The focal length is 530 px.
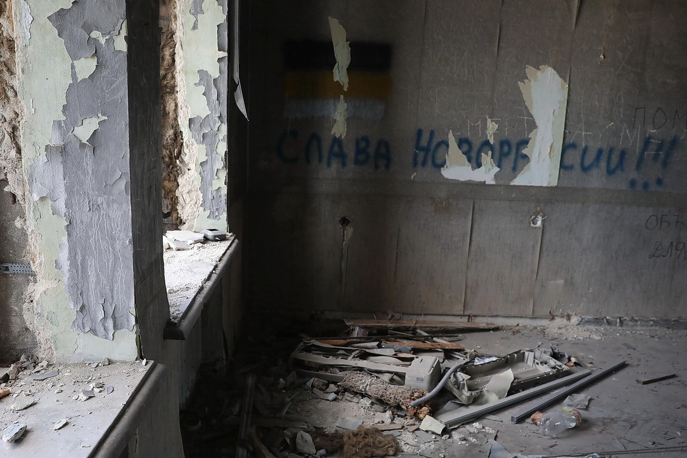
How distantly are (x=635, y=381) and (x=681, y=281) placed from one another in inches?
62.2

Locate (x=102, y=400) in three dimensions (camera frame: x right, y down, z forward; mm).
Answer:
(-657, 468, 1441)

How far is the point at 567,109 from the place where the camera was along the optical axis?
465cm

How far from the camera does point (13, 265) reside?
1.57 metres

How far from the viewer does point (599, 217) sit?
15.9ft

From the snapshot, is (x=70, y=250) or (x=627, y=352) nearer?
(x=70, y=250)

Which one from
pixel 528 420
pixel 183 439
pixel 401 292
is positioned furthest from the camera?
pixel 401 292

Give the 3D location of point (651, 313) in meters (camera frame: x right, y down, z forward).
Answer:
(2.98, 0.82, 5.10)

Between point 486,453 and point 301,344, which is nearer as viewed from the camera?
point 486,453

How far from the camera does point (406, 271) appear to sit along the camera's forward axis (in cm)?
486

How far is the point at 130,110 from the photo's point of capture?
1.53 metres

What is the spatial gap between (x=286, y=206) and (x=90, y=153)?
3204 millimetres

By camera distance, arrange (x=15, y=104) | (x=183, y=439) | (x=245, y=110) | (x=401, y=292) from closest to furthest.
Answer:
(x=15, y=104) → (x=183, y=439) → (x=245, y=110) → (x=401, y=292)

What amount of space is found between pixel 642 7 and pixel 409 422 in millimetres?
3943

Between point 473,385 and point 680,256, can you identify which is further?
point 680,256

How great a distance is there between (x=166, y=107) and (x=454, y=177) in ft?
8.19

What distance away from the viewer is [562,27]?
14.8 ft

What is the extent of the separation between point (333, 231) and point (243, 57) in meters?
1.65

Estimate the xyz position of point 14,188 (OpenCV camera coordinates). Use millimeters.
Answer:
(-947, -117, 1526)

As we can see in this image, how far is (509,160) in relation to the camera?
4.70 meters

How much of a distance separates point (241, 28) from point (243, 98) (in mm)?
532

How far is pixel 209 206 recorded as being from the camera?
11.7 feet

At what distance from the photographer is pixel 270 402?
344cm
